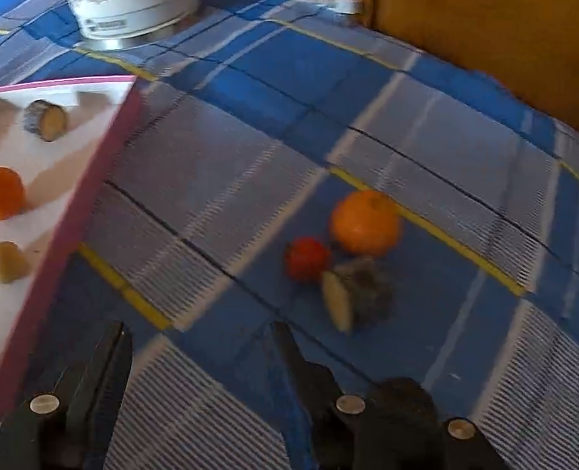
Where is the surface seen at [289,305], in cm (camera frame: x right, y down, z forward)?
(0.1, 4.0, 22.0)

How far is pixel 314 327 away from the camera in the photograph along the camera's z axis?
0.702 ft

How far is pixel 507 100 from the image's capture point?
33.5cm

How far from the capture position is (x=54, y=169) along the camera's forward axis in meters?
0.258

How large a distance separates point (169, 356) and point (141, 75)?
0.878ft

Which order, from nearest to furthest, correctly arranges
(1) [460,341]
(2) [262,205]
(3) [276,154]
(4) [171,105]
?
(1) [460,341] < (2) [262,205] < (3) [276,154] < (4) [171,105]

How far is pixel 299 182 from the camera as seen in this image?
26.8 cm

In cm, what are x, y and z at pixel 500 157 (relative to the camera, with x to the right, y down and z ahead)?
(18.7, -6.3, 29.5)

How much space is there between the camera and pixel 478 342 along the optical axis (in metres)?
0.213

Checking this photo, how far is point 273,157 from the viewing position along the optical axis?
0.910ft

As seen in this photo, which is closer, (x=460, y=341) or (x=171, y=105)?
(x=460, y=341)

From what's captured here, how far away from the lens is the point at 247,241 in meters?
0.240

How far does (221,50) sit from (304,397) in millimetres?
354

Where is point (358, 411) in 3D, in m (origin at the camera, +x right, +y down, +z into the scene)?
(0.017, 0.039, 0.080)

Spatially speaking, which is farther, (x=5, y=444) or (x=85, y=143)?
(x=85, y=143)

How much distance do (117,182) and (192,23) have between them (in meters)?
0.248

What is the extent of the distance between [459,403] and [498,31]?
0.357 meters

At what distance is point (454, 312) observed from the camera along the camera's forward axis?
0.224 m

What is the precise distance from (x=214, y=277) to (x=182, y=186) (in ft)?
0.241

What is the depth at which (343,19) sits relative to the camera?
40.2cm

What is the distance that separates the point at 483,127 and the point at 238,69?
231 millimetres

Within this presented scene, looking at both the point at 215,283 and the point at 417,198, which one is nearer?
the point at 215,283

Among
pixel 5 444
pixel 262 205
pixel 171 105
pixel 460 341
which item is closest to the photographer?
pixel 5 444
